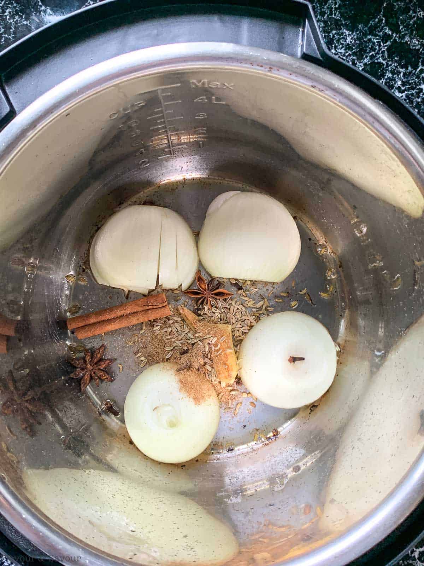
1. How wide is the onion half with clove inserted seen at x=287, y=359, for grasping purposes? No need to be exact. Reply in plain English.
6 cm
2. Before I do anything, I need to know how wide the white onion half seen at x=144, y=250 is. No need to be exact. Reply in plain English.
roughly 7 cm
3. Is the width of the star anise pod seen at x=92, y=367 above 7.7 cm? Answer yes or no.
no
4. How far should the jaws open to grab the piece of dried ginger seen at x=222, y=338? No need to be exact. Reply in plain English.
It's about 2 cm across.
5. how big is the cinnamon stick seen at x=118, y=312 lengthwise
No need to be exact. Reply in plain English.
It comes to about 7 cm.
6. The piece of dried ginger seen at x=222, y=338: how long? No need to be exact. Reply in plain English.
It's 6 cm long.
